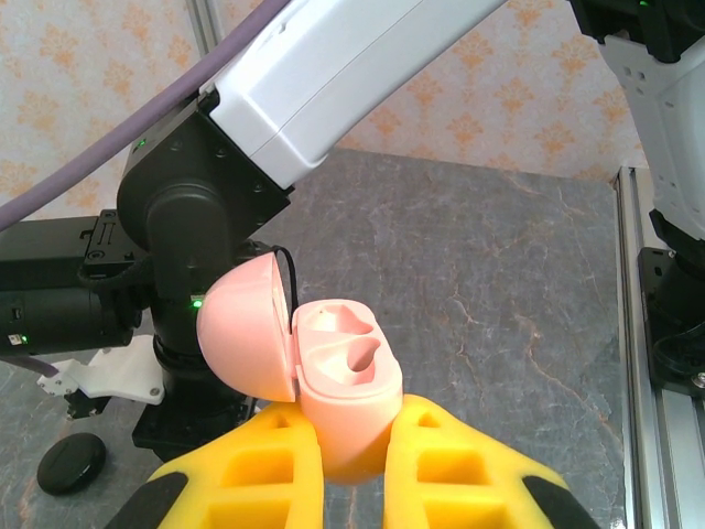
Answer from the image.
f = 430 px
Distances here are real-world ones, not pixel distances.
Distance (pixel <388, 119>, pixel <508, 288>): 42 centimetres
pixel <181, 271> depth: 19 centimetres
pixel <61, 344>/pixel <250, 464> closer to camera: Pixel <250, 464>
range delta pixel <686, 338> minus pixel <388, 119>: -38 centimetres
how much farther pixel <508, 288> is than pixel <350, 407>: 41 centimetres
